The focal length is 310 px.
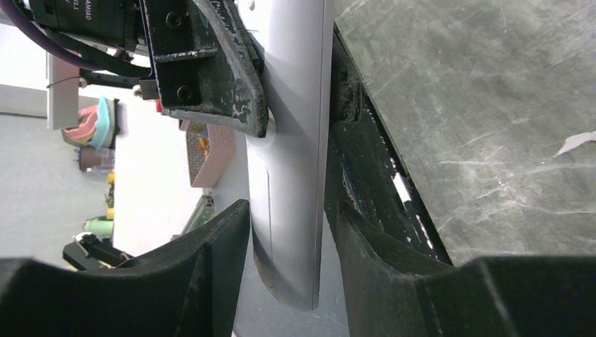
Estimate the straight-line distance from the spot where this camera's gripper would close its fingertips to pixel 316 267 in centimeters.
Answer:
4.0

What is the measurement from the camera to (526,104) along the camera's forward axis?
21.0 cm

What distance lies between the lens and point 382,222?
1.011ft

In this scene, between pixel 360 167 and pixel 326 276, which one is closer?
pixel 360 167

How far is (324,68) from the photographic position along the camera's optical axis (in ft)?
0.279

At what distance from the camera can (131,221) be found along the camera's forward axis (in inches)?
88.79

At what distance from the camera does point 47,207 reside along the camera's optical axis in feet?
7.869

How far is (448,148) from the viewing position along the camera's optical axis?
0.837 feet

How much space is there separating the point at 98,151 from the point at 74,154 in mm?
189

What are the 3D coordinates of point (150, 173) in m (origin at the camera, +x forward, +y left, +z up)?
(2.284, 1.149, -0.045)

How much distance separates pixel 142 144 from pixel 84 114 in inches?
25.59

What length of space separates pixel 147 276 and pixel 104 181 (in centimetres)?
310.0

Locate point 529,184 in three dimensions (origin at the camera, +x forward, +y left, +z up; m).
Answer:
(0.205, -0.154, -0.012)

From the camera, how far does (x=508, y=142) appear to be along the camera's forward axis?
218mm

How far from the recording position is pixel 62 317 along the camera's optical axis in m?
0.039

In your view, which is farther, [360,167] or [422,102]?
[360,167]

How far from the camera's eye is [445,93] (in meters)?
0.261

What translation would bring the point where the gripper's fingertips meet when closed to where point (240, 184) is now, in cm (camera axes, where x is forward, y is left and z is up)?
(46.5, 12.1, -1.7)

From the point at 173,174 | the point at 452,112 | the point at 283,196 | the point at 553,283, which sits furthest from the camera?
the point at 173,174

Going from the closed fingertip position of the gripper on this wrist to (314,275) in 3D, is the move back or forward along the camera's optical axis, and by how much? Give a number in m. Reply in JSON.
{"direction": "back", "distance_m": 0.032}

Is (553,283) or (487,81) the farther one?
(487,81)

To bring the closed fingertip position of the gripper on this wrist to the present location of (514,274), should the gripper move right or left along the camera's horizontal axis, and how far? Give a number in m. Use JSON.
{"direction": "right", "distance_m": 0.028}

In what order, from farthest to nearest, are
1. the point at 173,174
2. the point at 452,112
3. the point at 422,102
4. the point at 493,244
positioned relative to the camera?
the point at 173,174
the point at 422,102
the point at 452,112
the point at 493,244

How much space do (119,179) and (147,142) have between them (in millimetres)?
379

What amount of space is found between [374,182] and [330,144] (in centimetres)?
8.6

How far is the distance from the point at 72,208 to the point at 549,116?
3089mm

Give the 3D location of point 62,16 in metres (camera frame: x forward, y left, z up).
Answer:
(0.176, 0.141, 0.088)
